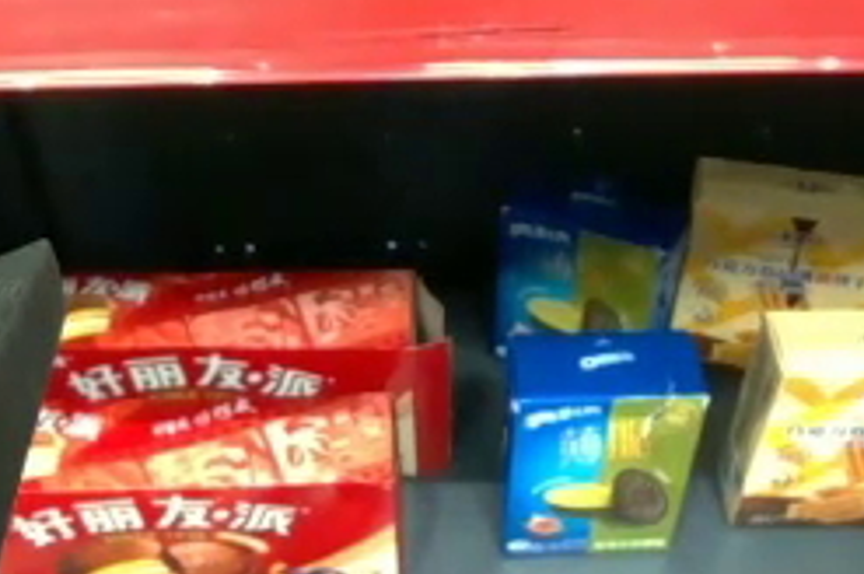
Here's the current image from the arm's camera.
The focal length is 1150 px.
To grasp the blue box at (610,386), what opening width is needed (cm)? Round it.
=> That'd be about 10 cm.
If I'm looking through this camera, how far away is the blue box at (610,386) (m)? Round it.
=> It's about 0.57 m away.
